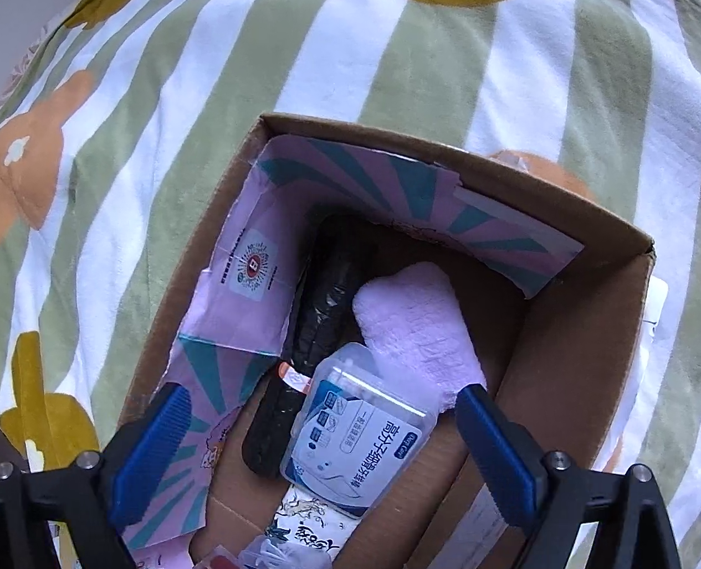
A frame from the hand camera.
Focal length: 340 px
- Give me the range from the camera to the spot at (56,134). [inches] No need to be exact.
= 10
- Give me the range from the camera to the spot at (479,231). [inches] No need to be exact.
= 6
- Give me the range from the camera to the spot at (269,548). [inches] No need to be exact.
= 6
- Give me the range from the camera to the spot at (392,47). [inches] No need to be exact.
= 8
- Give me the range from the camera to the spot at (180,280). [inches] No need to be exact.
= 5
